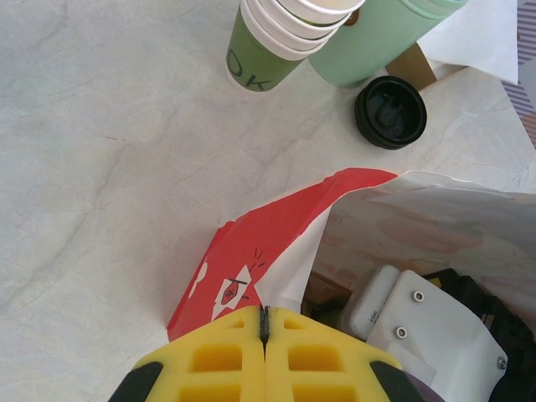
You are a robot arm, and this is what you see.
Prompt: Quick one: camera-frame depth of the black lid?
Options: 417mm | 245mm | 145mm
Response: 417mm

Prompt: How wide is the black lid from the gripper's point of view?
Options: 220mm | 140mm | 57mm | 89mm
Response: 89mm

